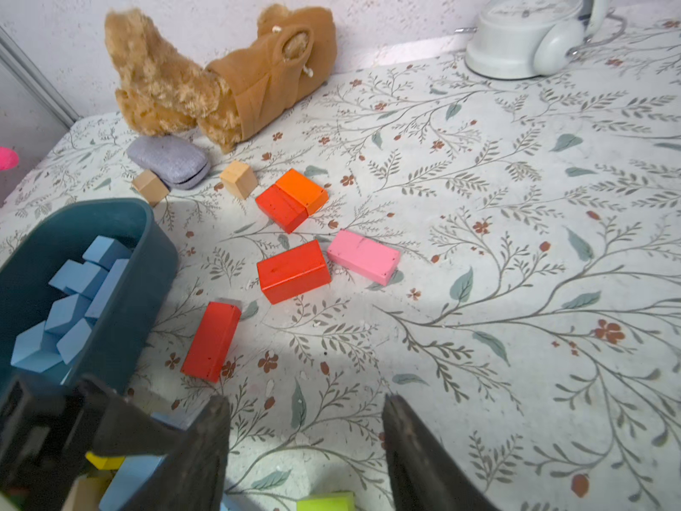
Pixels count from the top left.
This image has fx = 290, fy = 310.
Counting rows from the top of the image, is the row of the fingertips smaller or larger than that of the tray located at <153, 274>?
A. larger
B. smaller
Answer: A. larger
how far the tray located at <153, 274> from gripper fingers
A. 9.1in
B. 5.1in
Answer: A. 9.1in
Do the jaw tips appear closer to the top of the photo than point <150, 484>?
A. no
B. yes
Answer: B. yes
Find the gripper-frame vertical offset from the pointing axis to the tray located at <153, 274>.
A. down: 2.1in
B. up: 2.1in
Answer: A. down: 2.1in
